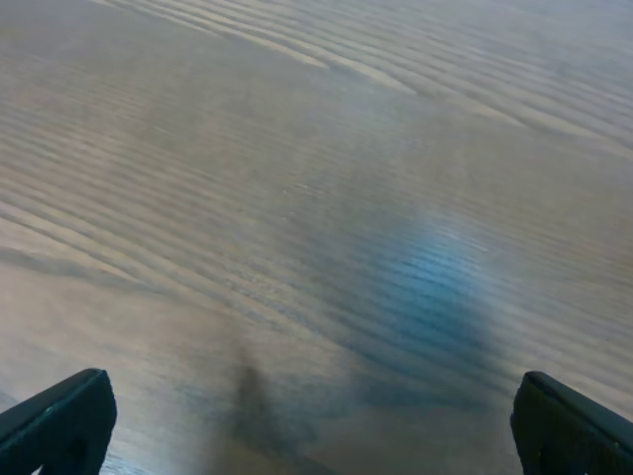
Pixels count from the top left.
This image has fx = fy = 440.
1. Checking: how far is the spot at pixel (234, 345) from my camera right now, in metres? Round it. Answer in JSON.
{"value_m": 0.19}
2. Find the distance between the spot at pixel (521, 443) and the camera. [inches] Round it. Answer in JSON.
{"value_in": 4}
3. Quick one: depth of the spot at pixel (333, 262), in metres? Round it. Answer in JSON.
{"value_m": 0.21}
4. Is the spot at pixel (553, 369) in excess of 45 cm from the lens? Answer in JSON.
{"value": false}
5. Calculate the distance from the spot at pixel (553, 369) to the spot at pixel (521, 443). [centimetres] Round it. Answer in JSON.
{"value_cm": 12}
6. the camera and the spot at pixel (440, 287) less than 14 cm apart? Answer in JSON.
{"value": false}
